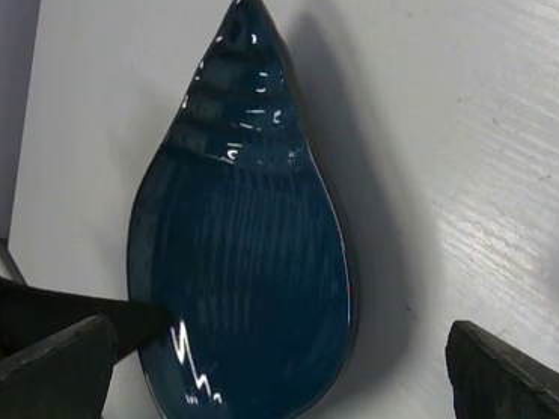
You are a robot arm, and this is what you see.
distance from camera to the spot at x=223, y=398? Give it in centimetres.
roughly 27 cm
camera to the spot at x=318, y=56 distance pls
Give it in centimetres.
roughly 25 cm
Please verify whether the lens is less than 80 cm from the spot at x=97, y=211.
yes
What's the depth of the spot at x=232, y=130 in this frame? Give it in centimetres.
roughly 27 cm
Tell me the distance from the viewpoint to the spot at x=436, y=65. Give it in centimetres.
roughly 21 cm
What's the camera's distance to the spot at x=9, y=160? Give it in centimetres.
roughly 60 cm
Tell me the distance from the viewpoint to the spot at x=234, y=294. Give it in centimetres.
roughly 27 cm
